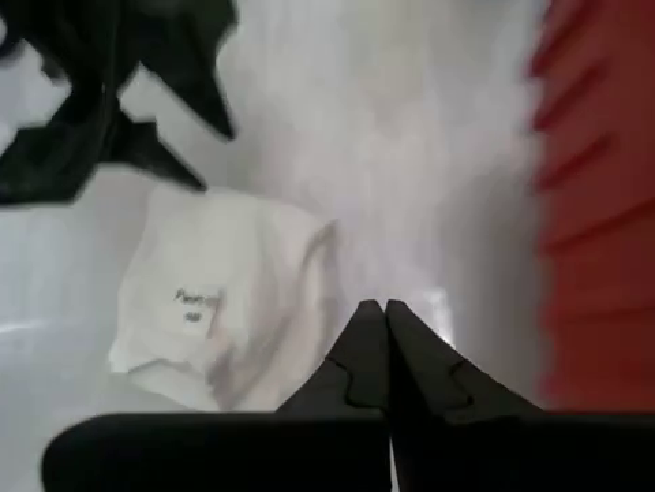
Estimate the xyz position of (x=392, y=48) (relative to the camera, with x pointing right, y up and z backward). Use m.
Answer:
(0.055, 0.168, -0.373)

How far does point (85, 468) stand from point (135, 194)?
0.351m

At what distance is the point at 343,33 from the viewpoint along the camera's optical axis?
1.249 feet

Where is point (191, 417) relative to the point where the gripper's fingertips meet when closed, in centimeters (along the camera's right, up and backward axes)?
(-2.4, 0.5, 7.3)

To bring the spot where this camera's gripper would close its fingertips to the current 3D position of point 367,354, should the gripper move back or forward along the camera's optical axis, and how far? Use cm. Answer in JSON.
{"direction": "back", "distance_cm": 3.3}

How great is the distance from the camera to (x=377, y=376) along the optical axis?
68mm

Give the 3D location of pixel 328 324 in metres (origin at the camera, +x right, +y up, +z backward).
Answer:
(0.001, -0.056, -0.312)

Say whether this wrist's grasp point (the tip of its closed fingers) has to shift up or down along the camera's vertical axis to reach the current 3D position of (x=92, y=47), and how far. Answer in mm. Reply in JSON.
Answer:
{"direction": "up", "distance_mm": 113}

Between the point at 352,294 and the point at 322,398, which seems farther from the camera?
the point at 352,294

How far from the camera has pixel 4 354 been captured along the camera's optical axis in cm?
32.9

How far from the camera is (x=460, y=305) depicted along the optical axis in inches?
12.17

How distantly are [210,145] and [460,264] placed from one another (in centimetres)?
21.8

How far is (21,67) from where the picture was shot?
399 millimetres

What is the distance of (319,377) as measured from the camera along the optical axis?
67mm

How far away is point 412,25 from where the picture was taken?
1.241 ft

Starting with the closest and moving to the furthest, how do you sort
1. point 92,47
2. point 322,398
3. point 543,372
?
point 322,398
point 92,47
point 543,372

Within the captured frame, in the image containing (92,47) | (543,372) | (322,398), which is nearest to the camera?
(322,398)

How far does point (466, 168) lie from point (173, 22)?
0.223 meters

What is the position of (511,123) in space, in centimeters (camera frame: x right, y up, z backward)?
(14.6, 9.7, -34.5)

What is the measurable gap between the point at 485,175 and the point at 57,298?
0.340 metres

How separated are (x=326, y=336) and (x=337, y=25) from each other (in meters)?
0.267

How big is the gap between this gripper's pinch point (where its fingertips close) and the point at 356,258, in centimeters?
21.4

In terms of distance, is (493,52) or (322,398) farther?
(493,52)

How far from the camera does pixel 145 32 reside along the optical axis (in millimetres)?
247

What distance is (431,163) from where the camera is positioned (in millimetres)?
341

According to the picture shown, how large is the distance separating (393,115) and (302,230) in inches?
4.78

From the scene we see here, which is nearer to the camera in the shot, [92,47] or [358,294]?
[92,47]
